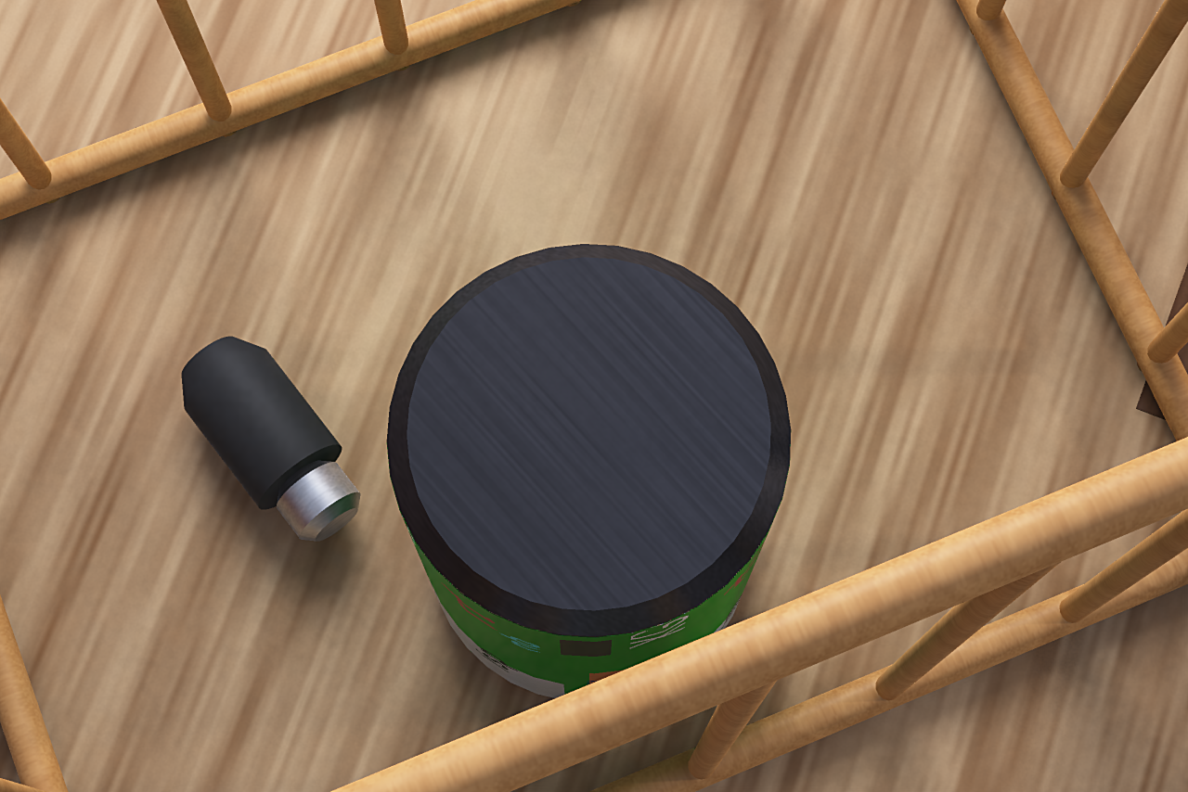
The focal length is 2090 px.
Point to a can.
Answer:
(587, 461)

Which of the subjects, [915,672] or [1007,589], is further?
[915,672]

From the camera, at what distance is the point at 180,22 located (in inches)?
17.66

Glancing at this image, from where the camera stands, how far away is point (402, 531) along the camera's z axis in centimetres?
48.6

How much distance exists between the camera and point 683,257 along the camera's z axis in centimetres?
50.3

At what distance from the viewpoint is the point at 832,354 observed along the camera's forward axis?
497 mm

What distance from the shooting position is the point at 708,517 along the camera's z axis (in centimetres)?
37.5

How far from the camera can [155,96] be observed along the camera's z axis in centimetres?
51.3

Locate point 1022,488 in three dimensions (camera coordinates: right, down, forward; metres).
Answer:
(0.100, 0.022, 0.489)

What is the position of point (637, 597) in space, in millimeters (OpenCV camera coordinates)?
(8, 36, 371)

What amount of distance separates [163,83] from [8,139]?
5.7 cm

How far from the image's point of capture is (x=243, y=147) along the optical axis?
1.673ft

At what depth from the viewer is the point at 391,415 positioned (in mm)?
383

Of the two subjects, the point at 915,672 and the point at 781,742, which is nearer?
the point at 915,672

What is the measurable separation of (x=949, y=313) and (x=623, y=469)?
150 millimetres

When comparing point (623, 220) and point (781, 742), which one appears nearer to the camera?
point (781, 742)

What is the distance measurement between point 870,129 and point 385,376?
133 millimetres

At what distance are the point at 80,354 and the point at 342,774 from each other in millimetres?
118
